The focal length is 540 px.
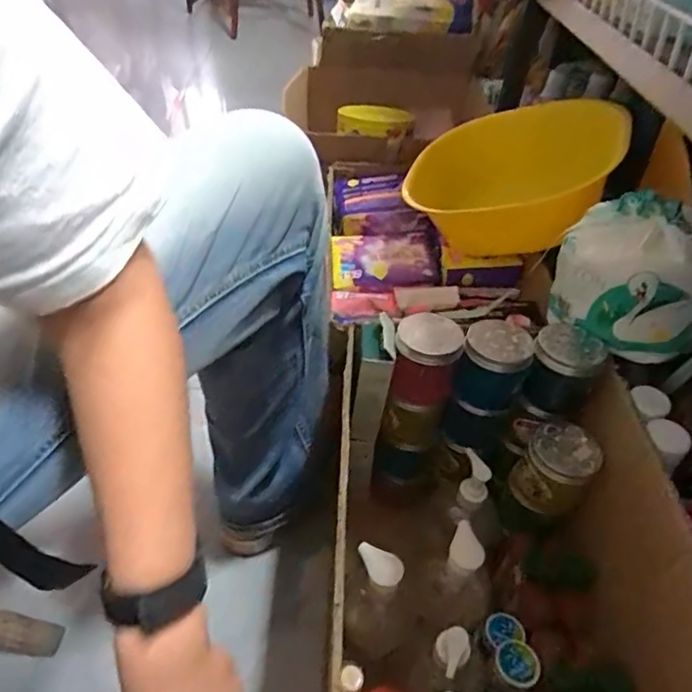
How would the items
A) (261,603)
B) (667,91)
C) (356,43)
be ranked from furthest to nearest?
(356,43), (261,603), (667,91)

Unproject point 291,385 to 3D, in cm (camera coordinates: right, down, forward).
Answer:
(-5.3, 3.9, 52.3)

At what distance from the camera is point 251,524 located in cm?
62.8

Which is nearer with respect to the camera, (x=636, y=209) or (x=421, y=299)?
(x=636, y=209)

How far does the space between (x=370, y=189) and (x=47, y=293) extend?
0.64 m

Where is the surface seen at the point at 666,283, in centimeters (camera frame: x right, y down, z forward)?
(28.5, -5.5, 48.3)

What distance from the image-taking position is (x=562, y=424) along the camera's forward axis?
56.5cm

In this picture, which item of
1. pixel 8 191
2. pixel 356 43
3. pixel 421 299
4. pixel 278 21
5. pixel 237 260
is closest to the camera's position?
pixel 8 191

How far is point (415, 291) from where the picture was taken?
0.72m

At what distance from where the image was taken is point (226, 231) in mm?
408

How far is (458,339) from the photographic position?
538mm

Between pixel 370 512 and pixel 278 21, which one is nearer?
pixel 370 512

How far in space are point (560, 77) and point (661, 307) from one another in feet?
2.47

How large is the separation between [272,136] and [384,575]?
39.9 centimetres

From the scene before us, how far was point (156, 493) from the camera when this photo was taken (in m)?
0.31

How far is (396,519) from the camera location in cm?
65.4

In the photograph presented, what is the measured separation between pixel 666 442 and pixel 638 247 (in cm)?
17.8

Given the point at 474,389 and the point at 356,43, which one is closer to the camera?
the point at 474,389

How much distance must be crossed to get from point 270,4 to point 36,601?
2412mm

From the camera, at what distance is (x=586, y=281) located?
0.53 m

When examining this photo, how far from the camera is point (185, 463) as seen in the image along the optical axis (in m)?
0.32

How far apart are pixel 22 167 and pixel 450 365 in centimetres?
40.4

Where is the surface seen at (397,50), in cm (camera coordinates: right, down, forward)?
(9.8, -56.3, 104.2)
